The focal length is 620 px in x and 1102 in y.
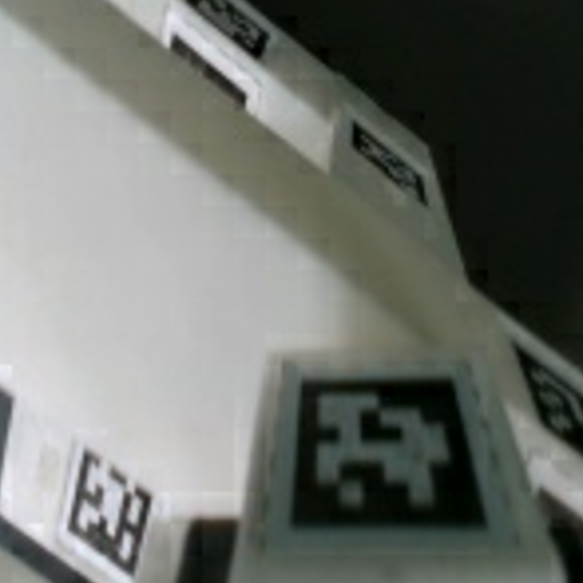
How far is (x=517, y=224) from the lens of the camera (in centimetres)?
18.6

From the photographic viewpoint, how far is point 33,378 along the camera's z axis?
9.6 cm

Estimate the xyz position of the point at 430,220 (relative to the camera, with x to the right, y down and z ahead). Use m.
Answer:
(0.031, -0.009, 0.139)

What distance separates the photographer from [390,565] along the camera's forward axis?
5.8cm

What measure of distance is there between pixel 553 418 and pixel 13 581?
4.24 inches

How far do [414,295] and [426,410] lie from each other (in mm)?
30

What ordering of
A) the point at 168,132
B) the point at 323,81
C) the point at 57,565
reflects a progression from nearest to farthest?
1. the point at 168,132
2. the point at 323,81
3. the point at 57,565

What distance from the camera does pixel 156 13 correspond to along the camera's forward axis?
15.4cm

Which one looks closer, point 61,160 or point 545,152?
point 61,160

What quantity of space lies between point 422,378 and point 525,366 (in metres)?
0.039

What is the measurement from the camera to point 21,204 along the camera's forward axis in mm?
92

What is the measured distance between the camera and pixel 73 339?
0.312ft

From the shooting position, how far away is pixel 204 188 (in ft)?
0.296

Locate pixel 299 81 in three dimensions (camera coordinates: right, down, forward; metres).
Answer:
(0.002, -0.031, 0.163)

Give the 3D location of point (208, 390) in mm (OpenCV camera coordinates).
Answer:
(-12, 8, 95)

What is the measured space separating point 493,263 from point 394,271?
9.7 cm

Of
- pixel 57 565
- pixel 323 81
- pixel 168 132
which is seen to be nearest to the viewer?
pixel 168 132

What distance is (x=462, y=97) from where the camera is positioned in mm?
181

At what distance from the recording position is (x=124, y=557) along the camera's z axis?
187 millimetres

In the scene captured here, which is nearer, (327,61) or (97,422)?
(97,422)

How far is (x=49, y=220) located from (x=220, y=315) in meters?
0.025

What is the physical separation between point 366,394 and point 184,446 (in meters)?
0.034
